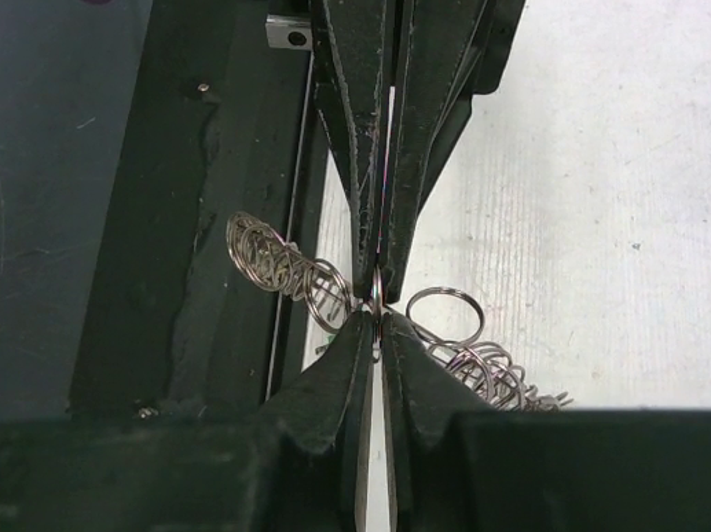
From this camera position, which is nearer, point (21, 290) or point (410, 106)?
point (410, 106)

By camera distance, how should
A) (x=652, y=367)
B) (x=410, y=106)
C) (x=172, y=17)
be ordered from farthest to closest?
(x=172, y=17) > (x=652, y=367) > (x=410, y=106)

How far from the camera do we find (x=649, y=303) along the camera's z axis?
0.351 meters

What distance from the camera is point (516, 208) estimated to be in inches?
14.79

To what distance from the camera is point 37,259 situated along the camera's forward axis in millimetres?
404

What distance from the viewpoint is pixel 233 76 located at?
1.380 feet

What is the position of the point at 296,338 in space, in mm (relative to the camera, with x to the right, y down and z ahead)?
(-40, 49, 373)

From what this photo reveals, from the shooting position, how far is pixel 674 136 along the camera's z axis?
37.5cm

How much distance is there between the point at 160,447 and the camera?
3.3 cm

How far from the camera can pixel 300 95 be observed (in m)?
0.413

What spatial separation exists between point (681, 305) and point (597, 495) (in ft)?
1.244

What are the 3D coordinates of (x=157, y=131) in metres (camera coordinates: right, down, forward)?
(-0.150, -0.102, 0.416)

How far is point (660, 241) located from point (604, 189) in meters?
0.052

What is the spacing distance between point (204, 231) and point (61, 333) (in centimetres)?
12.1

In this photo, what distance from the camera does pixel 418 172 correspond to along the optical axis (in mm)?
128

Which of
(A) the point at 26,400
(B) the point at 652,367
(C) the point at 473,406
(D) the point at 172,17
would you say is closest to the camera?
(C) the point at 473,406

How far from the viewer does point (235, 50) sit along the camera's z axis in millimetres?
425

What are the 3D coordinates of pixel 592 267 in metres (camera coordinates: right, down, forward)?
(0.162, 0.001, 0.361)

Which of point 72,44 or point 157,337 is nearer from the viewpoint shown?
point 157,337

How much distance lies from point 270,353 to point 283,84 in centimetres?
20.3

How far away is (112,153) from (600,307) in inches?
14.63

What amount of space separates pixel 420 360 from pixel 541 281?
283 mm

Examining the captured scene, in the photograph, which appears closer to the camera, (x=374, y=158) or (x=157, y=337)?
(x=374, y=158)
